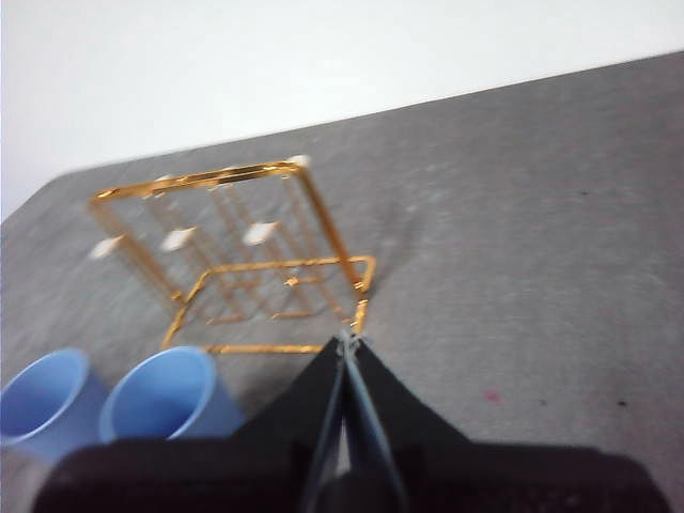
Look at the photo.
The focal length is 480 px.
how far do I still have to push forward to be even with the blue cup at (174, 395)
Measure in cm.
around 21.8 centimetres
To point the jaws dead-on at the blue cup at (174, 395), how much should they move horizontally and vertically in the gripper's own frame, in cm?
left by 14.2 centimetres, then down by 17.4 centimetres
